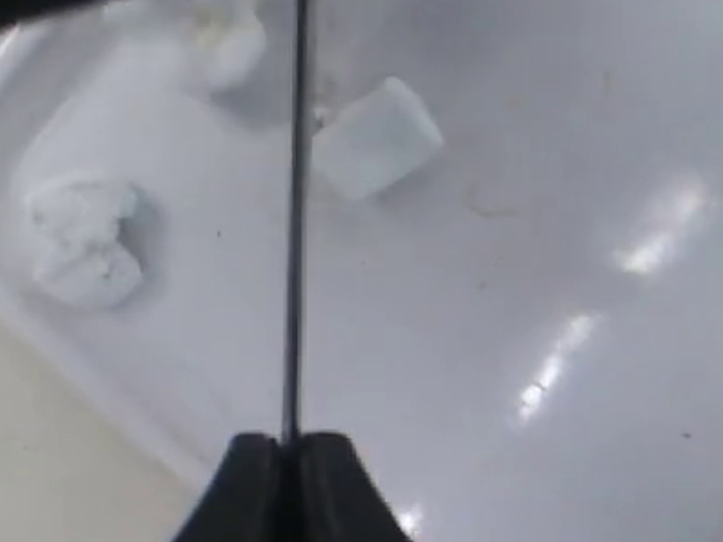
* **pixel (x=136, y=48) depth value (m):** 0.20
* **distance camera to pixel (x=619, y=375) (m):** 0.20
* **depth reading for pixel (x=79, y=135) (m):** 0.21
* **line length pixel (x=263, y=271) to pixel (x=619, y=375) (m):** 0.08
* **straight-line distance pixel (x=355, y=351) to pixel (x=136, y=48) (m):** 0.09
* **lens-to-pixel (x=263, y=271) distance (m):** 0.21
* **lens-to-pixel (x=178, y=239) distance (m):** 0.21
